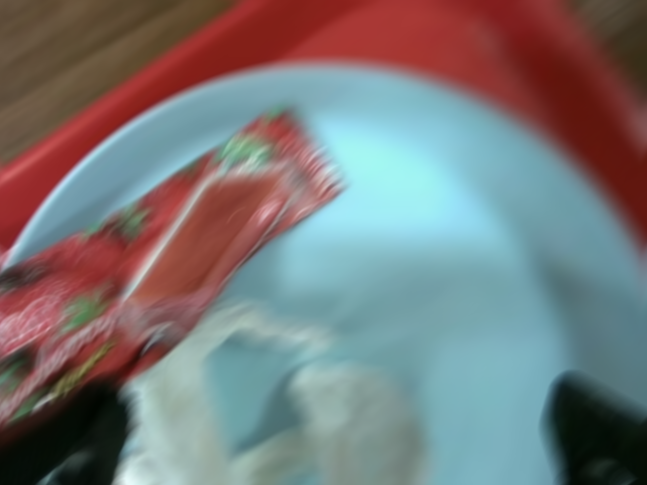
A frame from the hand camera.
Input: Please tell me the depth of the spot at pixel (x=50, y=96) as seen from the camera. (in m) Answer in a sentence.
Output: It's roughly 0.141 m from the lens.
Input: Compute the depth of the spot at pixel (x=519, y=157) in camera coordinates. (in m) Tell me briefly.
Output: 0.112 m or so.
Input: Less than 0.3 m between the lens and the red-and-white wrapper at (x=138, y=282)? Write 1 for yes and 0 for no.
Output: 1
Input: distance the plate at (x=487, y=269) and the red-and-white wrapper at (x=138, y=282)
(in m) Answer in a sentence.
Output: It's about 0.095 m.
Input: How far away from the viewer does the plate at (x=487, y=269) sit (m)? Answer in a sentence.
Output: The plate at (x=487, y=269) sits about 0.125 m away.
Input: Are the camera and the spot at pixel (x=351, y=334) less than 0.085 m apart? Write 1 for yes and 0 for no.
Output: 0
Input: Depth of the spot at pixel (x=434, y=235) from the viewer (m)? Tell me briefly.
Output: Maybe 0.127 m.
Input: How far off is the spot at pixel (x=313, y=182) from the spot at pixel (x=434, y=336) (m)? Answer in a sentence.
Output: The distance is about 0.057 m.
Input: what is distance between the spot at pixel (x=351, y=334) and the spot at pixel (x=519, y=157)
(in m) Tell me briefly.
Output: Just about 0.068 m.
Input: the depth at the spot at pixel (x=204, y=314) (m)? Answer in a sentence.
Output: I'd estimate 0.120 m.
